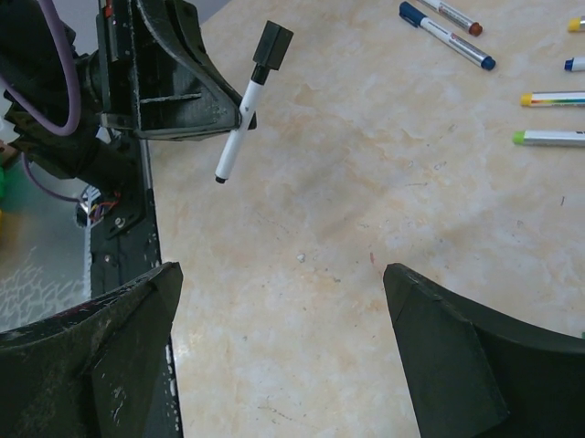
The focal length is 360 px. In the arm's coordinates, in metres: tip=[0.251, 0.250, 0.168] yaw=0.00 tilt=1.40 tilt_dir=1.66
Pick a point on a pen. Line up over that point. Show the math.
Pen: at (482, 61)
Where the gripper would land: (378, 337)
Gap right in the picture ≈ 0.125 m
Gap up in the picture ≈ 0.225 m
Picture right, in the arm's axes = (cos(yaw), sin(yaw)) = (cos(0.00), sin(0.00)) = (1.000, 0.000)
Picture up, in the arm's axes = (-sin(yaw), cos(yaw)) = (0.000, 1.000)
Move = gap right * picture right + gap up * picture up = 0.125 * (1.000, 0.000) + 0.225 * (0.000, 1.000) = (0.125, 0.225) m
Target = tip + move = (0.251, 0.250) + (0.125, 0.225) = (0.376, 0.475) m
Distance to move = sqrt(0.125^2 + 0.225^2) = 0.257 m
Lined up to begin with (within 0.02 m)? 0.257 >= 0.02, so no
